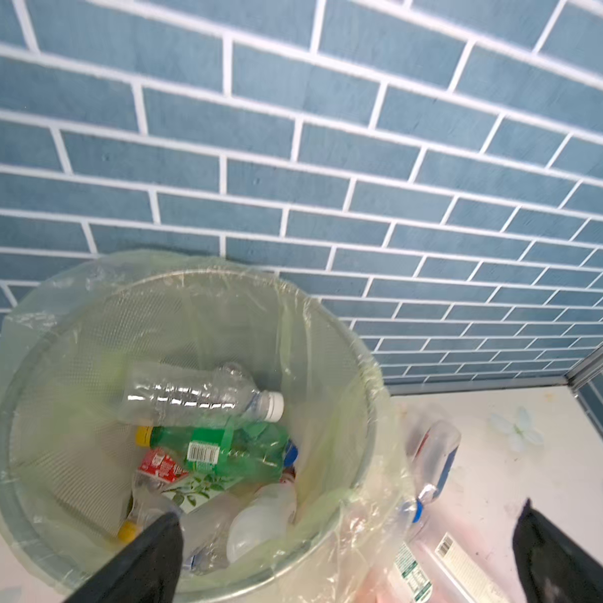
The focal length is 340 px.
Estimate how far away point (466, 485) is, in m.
0.59
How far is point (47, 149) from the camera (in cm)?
27.6
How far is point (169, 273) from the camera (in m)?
0.32
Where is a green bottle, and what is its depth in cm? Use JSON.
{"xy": [243, 453], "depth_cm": 37.4}
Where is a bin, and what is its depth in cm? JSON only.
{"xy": [196, 312], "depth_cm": 35.9}
